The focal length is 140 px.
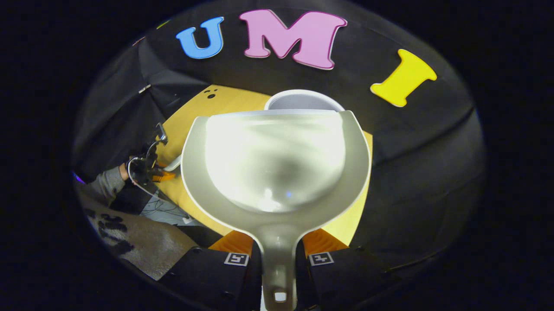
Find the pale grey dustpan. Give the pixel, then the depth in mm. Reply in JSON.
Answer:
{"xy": [277, 163], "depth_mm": 168}

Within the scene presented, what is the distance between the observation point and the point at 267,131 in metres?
0.168

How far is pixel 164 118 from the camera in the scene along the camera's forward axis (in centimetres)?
76.9

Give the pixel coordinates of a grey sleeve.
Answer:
(105,183)

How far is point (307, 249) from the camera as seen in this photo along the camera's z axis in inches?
3.19

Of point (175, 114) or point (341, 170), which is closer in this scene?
point (341, 170)

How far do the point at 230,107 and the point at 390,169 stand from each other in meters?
0.896

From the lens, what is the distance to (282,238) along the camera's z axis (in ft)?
0.315

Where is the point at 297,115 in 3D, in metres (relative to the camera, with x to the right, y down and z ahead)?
(0.025, -0.062, 0.163)

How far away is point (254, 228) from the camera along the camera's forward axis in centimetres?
10.9

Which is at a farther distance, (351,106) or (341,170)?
(351,106)

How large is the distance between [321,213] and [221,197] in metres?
0.110

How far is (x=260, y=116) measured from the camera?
0.534 ft

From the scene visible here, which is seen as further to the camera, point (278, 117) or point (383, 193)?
point (383, 193)

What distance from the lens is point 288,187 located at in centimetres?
15.9

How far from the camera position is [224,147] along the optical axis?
6.65 inches

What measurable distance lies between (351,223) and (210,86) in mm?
1220

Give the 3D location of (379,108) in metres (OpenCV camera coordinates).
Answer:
(0.419, -0.236, 0.419)

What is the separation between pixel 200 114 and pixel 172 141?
22.4 centimetres
